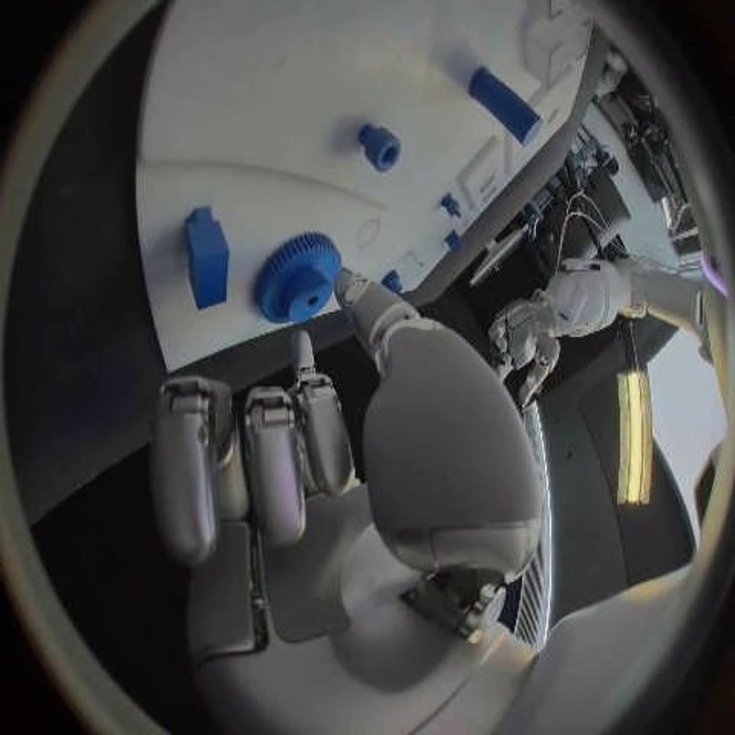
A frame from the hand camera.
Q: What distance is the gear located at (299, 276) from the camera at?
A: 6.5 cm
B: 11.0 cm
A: B: 11.0 cm
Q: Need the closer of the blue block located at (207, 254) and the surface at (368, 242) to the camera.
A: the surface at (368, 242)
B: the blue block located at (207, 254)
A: B: the blue block located at (207, 254)
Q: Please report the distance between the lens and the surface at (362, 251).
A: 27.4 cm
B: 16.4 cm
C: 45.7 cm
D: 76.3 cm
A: B: 16.4 cm
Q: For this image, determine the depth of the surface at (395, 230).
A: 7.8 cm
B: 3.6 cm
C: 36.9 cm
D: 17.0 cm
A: D: 17.0 cm
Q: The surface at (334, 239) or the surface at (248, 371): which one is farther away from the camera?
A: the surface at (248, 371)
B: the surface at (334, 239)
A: A: the surface at (248, 371)
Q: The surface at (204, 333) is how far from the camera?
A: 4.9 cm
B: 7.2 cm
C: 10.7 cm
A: C: 10.7 cm
